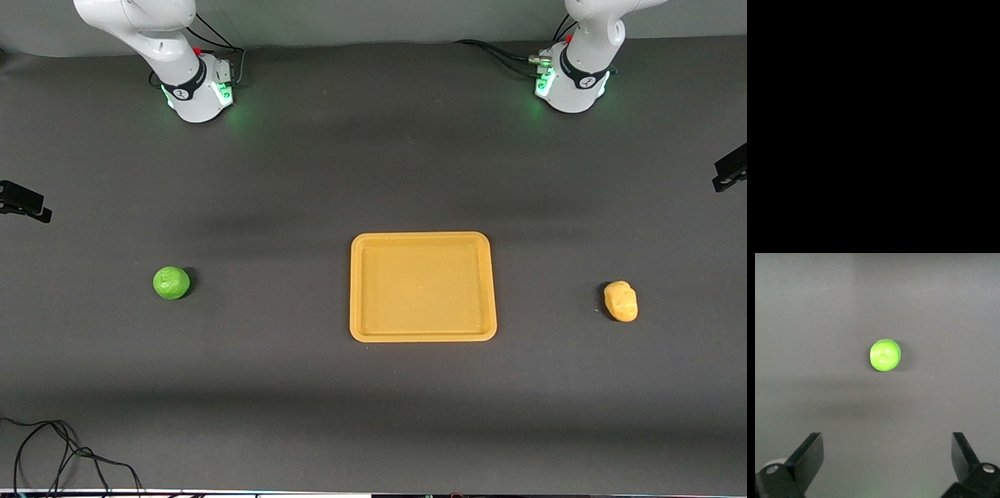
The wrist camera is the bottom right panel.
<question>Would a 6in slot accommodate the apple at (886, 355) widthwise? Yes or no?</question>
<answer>Yes</answer>
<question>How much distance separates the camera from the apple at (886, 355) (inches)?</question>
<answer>About 19.6in</answer>
